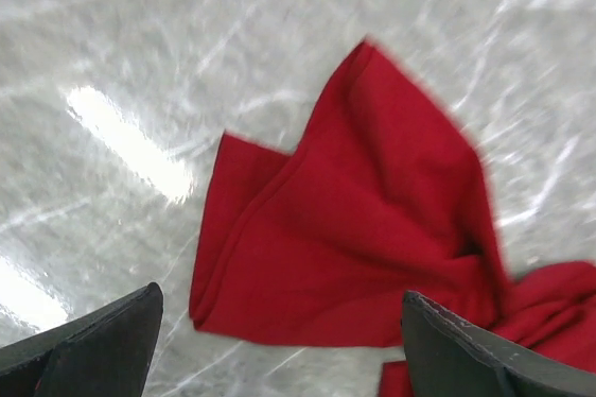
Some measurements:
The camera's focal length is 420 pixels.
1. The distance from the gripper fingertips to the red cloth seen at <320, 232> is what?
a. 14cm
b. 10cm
a
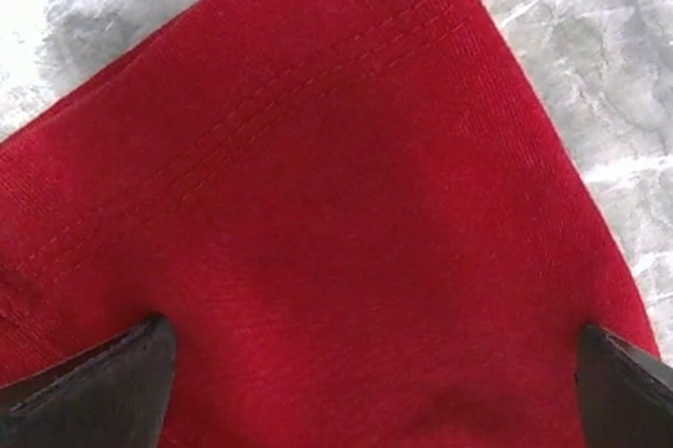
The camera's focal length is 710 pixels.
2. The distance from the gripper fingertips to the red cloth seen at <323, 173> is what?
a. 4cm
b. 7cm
a
